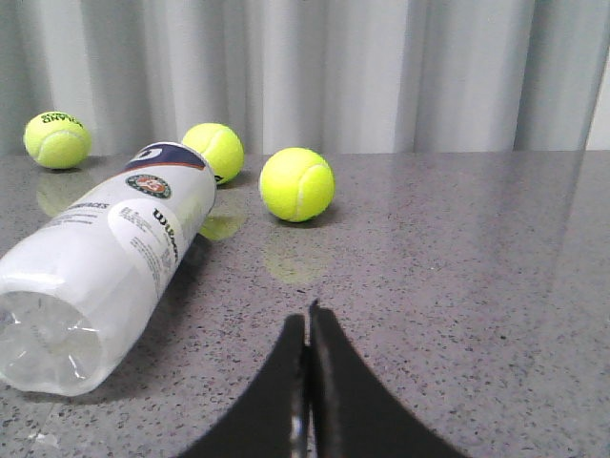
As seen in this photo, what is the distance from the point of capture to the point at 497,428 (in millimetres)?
209

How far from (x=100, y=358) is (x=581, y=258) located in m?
0.35

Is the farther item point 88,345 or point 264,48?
point 264,48

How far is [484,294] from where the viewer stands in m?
0.31

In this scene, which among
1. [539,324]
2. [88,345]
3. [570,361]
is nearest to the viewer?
[88,345]

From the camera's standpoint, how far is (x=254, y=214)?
440 millimetres

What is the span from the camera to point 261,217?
1.420 feet

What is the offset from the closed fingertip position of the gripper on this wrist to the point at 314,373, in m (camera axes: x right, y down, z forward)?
(-0.001, -0.003, -0.028)

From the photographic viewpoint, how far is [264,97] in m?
0.62

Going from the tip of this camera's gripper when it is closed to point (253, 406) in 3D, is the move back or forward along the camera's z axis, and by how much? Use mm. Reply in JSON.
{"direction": "back", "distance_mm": 42}

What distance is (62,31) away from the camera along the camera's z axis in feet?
1.85

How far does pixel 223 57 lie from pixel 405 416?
0.60 m

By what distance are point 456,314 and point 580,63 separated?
0.52 metres

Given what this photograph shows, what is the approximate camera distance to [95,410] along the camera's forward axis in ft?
0.71

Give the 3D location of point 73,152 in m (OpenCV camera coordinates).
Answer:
(-0.261, -0.075, 0.542)

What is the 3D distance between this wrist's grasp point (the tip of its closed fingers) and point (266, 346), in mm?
149

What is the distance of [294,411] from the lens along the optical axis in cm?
7.3

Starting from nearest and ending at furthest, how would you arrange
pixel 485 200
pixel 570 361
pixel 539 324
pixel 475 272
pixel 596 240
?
pixel 570 361
pixel 539 324
pixel 475 272
pixel 596 240
pixel 485 200

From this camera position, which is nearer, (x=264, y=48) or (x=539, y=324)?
(x=539, y=324)

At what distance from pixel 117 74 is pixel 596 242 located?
558 millimetres

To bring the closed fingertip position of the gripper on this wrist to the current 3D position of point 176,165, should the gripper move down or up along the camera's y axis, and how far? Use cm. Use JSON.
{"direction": "up", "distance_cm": 7.0}

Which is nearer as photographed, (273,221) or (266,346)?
(266,346)

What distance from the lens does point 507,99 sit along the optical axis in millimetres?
646

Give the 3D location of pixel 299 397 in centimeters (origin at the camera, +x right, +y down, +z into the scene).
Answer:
(0.0, 3.0, 7.9)

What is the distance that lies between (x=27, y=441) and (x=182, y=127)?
48.4cm

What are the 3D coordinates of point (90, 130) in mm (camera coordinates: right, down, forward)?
(-272, -112, 606)

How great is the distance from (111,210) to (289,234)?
174mm
